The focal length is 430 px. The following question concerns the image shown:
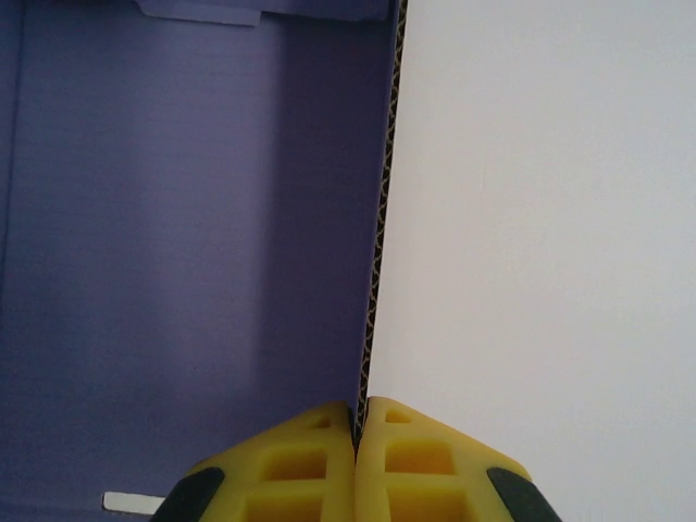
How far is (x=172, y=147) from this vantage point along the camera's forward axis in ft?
0.373

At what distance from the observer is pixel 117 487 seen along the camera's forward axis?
0.119 m

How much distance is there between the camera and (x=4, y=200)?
0.111m

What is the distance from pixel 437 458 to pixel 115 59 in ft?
0.423

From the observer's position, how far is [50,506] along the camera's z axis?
116 mm

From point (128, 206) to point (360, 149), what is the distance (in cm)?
6.4

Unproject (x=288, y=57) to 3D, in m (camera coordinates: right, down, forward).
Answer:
(-0.017, -0.055, 0.114)

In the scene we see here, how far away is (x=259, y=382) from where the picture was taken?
0.116 meters

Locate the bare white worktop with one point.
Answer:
(545,218)

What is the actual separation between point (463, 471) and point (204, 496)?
37 millimetres

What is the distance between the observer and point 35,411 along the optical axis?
0.114 m

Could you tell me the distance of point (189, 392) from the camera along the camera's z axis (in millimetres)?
116

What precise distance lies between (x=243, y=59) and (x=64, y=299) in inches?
3.20

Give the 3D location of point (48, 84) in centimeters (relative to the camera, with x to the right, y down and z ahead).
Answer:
(-8.5, -5.0, 11.9)

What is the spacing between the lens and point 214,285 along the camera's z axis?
0.117m
